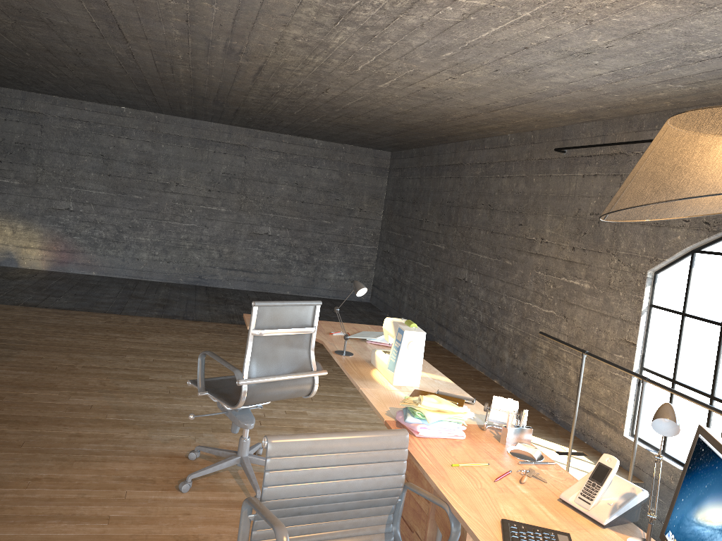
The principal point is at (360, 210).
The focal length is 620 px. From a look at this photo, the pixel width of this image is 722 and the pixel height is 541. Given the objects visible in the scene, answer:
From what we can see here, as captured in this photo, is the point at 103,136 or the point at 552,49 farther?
the point at 103,136

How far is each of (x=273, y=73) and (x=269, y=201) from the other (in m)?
5.20

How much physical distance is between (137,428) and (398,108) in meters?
3.56

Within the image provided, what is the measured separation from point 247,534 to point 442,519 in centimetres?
83

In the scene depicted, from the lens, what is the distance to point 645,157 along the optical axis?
1.39 m

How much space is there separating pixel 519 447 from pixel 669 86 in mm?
2492

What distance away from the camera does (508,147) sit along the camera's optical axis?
658 cm

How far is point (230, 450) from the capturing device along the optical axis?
3.42 meters

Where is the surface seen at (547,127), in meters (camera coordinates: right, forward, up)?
(1.75, 5.83, 0.77)

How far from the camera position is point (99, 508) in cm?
287

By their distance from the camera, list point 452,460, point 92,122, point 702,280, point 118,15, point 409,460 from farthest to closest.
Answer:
point 702,280 > point 92,122 > point 118,15 > point 409,460 > point 452,460

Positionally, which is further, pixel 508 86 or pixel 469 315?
pixel 469 315

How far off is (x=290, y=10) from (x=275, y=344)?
1740mm

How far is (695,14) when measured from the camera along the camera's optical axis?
8.30ft

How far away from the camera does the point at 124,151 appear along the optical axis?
9516mm

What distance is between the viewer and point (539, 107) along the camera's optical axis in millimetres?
4915

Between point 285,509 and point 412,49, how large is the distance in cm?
268

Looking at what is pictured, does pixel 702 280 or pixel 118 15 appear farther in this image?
pixel 702 280

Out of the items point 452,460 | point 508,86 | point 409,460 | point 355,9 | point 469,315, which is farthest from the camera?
point 469,315

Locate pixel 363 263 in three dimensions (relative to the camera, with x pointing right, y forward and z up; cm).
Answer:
(4, 1056, -90)

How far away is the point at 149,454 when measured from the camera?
349cm

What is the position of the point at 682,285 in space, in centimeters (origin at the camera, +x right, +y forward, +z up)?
(1359, 2633, -320)

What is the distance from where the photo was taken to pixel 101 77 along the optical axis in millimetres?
6631
